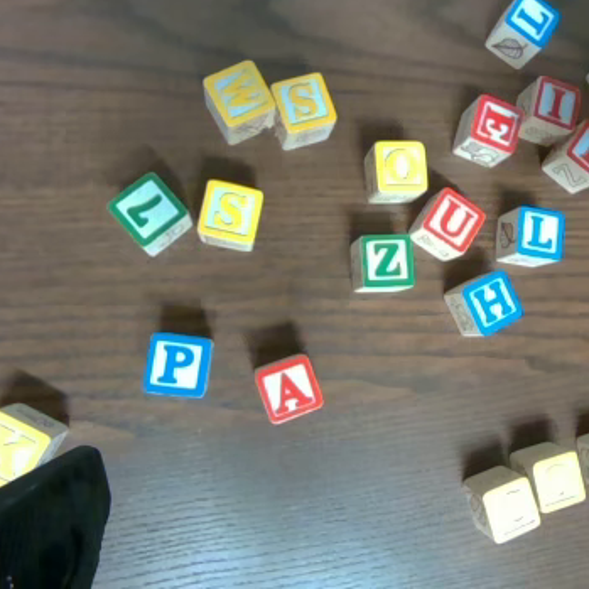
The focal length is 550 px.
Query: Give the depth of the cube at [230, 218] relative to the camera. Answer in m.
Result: 0.292 m.
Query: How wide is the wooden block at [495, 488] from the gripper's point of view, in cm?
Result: 3.7 cm.
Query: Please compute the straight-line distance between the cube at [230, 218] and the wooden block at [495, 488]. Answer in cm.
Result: 21.1 cm.
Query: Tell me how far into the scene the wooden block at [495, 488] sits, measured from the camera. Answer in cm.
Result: 31.2 cm.
